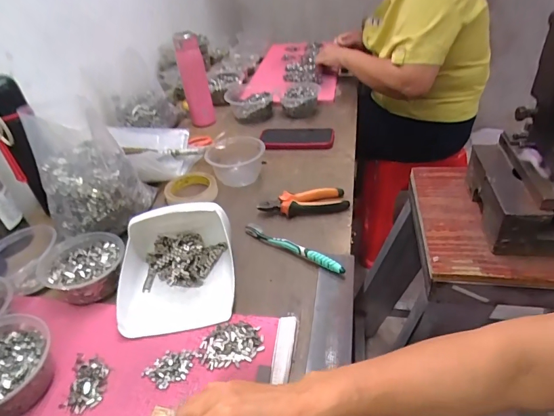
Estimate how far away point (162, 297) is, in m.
0.488
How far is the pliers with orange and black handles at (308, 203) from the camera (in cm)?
65.9
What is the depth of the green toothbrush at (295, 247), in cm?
57.7
